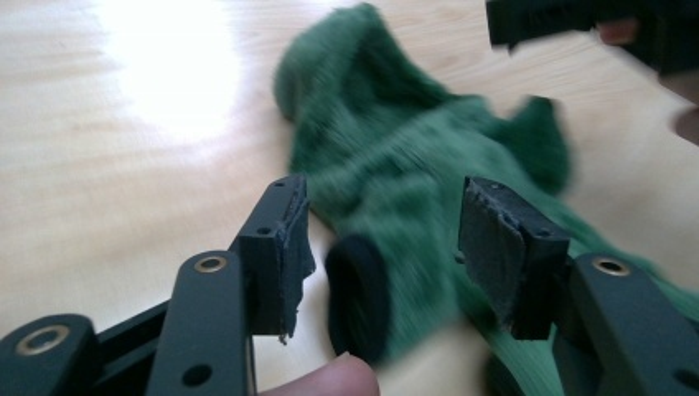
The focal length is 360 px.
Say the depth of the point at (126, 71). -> 202 mm
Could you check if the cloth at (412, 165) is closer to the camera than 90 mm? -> No
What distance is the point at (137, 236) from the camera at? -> 149 mm
